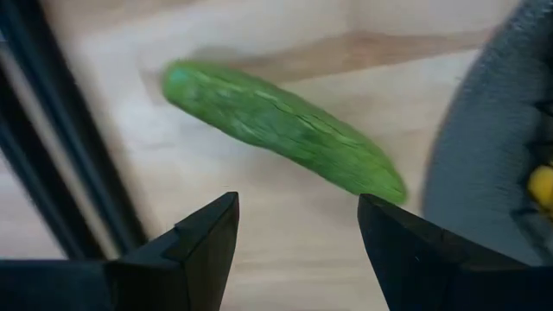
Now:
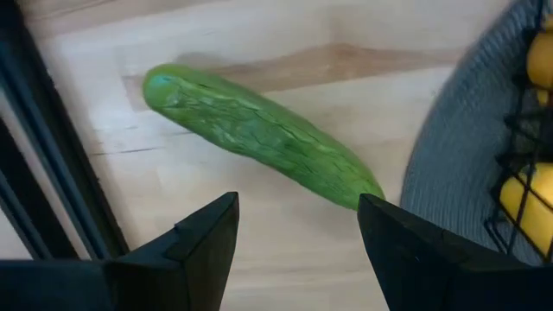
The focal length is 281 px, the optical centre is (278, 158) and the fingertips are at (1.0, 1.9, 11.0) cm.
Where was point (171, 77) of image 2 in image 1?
[189, 71]
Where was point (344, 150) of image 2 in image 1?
[364, 140]
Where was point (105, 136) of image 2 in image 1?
[126, 131]
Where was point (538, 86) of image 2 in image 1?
out of view
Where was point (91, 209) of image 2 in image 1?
[113, 203]
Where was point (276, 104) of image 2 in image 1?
[293, 95]
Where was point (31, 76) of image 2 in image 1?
[54, 74]
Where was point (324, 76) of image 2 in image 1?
[342, 65]
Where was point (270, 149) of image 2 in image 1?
[289, 141]
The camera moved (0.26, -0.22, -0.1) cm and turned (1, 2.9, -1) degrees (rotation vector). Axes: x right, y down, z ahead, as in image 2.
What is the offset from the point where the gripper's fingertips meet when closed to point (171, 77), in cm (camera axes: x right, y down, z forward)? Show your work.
Match in image 1: (189, 71)
Lens distortion: small
Without the rotation = (189, 71) rotated by (-1, -2.9, 1) degrees = (175, 73)
Disparity in x = 175 - 171 = 4 px, too small to triangulate
Estimated depth ≈ 15.5 cm
Right of the camera = (x - centre x) · depth / focal length = (171 - 278) · 15.5 / 281 = -5.9 cm
Down from the camera = (y - centre y) · depth / focal length = (77 - 158) · 15.5 / 281 = -4.5 cm
Offset = (right, down, depth) - fingertips = (-5.9, -4.5, 15.5) - (1.0, 1.9, 11.0) = (-6.9, -6.4, 4.5) cm
Would the fingertips close on that exact spot? no
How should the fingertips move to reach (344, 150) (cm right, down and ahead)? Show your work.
Match in image 1: (364, 140)
Lens distortion: small
Without the rotation = (364, 140) rotated by (-1, -2.9, 1) degrees = (349, 146)
Disparity in x = 349 - 344 = 5 px, too small to triangulate
Estimated depth ≈ 16.2 cm
Right of the camera = (x - centre x) · depth / focal length = (344 - 278) · 16.2 / 281 = 3.8 cm
Down from the camera = (y - centre y) · depth / focal length = (150 - 158) · 16.2 / 281 = -0.5 cm
Offset = (right, down, depth) - fingertips = (3.8, -0.5, 16.2) - (1.0, 1.9, 11.0) = (2.8, -2.4, 5.2) cm
Would the fingertips close on that exact spot? no
